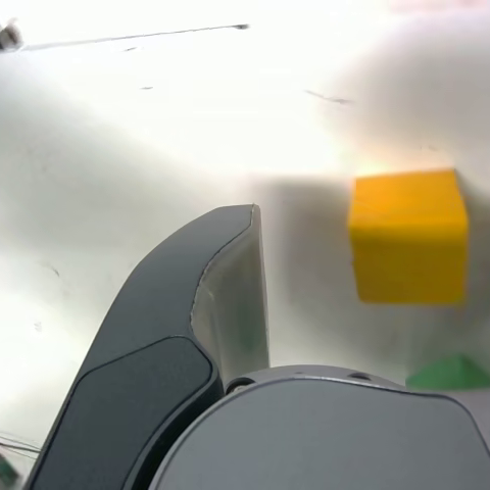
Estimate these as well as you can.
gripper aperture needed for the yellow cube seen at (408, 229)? 3.9 centimetres.
